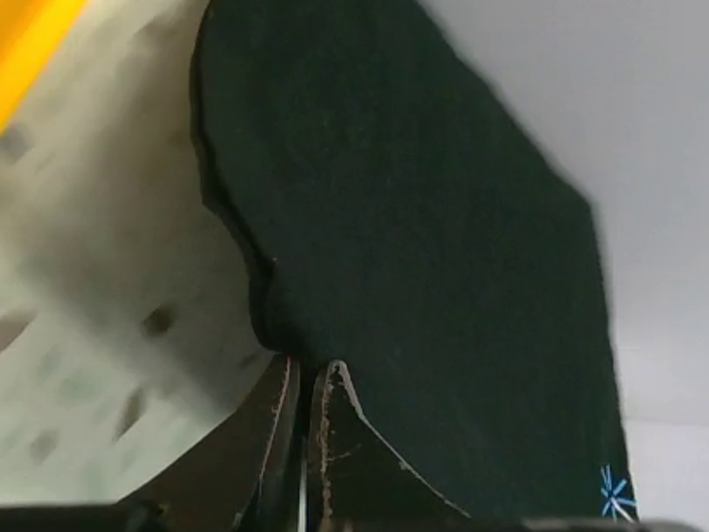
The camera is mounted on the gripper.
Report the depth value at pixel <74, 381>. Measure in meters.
about 0.302 meters
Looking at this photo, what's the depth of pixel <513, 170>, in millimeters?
about 494 millimeters
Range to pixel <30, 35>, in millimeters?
about 227 millimeters
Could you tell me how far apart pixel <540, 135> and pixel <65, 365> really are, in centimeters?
about 39.1 centimeters
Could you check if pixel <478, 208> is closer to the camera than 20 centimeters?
no
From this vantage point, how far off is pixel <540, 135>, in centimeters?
about 53.4 centimeters
